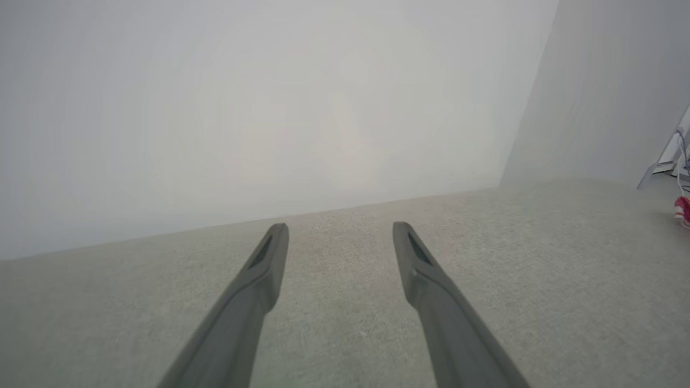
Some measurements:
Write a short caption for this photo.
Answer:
Robot gripper over an empty, pale surface
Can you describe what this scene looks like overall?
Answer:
Two dark grey gripper fingers reach in from the bottom over a mostly bare, pale greenish-grey surface. Plain, pale walls rise behind it and to the right. At the far right edge there are a few partly visible items, including something red and white.
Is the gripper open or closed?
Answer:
Open
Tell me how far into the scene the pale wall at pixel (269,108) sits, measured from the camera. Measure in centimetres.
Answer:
approximately 40.0 centimeters
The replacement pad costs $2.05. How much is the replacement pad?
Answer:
$2.05
